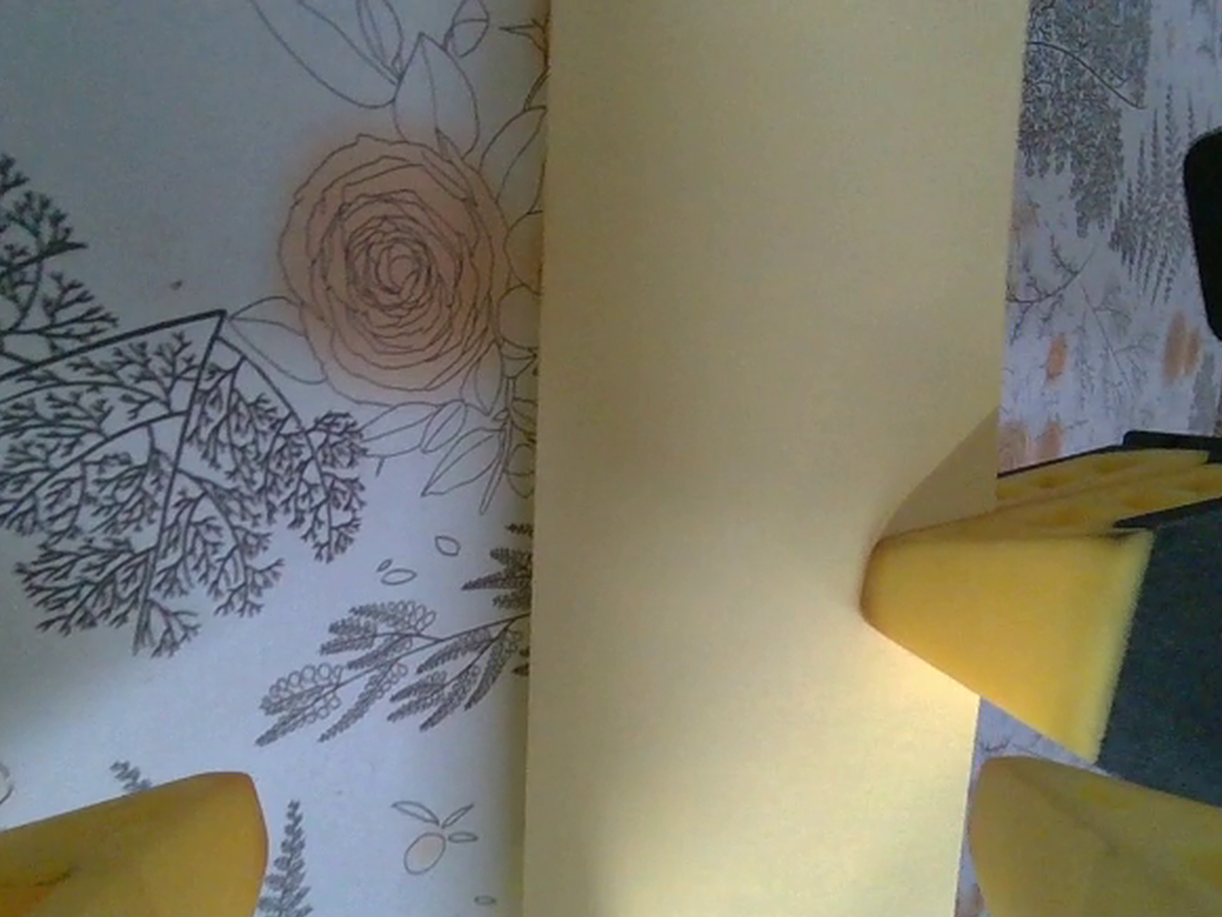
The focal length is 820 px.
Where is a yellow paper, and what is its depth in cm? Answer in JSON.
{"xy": [777, 177], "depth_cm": 12.2}
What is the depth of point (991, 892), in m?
0.089
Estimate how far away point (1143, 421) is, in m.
0.427
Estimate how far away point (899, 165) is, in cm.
12.6
